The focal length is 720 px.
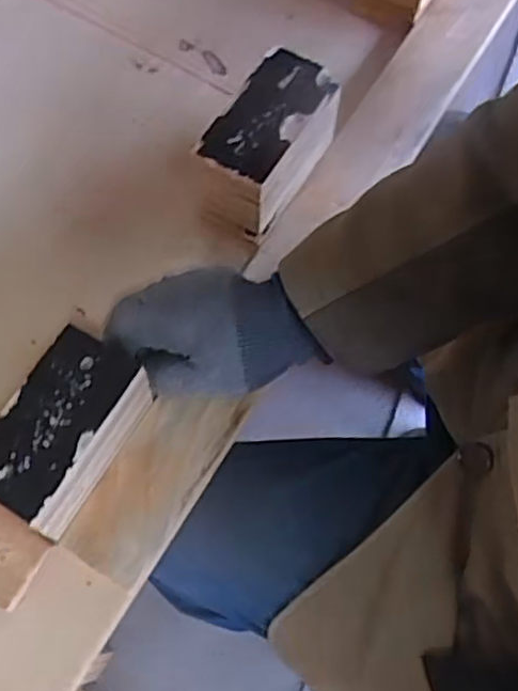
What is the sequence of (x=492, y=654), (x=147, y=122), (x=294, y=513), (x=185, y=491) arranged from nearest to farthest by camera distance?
(x=492, y=654)
(x=185, y=491)
(x=294, y=513)
(x=147, y=122)

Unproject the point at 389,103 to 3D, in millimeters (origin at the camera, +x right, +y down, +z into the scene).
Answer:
(108, -205, 624)

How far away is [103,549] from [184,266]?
231 millimetres

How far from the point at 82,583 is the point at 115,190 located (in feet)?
1.05

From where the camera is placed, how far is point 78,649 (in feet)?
1.50

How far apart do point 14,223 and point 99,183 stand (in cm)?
8.0

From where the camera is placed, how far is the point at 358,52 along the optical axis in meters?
0.67

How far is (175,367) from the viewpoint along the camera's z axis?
0.48 metres

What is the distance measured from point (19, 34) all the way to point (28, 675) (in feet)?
1.76

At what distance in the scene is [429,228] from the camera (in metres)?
0.45

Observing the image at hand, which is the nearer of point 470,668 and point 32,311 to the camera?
point 470,668

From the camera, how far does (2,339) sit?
1.814 ft

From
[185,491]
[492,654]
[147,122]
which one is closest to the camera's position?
[492,654]

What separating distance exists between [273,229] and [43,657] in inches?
13.78

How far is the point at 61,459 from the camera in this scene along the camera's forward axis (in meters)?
0.42

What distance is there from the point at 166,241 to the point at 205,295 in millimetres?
128

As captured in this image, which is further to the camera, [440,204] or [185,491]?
[185,491]

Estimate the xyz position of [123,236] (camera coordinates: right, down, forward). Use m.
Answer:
(-0.114, -0.091, 0.594)

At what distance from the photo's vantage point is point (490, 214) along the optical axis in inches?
16.71

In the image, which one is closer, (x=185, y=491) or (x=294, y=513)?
(x=185, y=491)

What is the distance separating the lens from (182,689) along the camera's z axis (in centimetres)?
97.7

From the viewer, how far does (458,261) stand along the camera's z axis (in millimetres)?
443

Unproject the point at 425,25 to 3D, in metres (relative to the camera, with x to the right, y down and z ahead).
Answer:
(0.144, -0.281, 0.654)
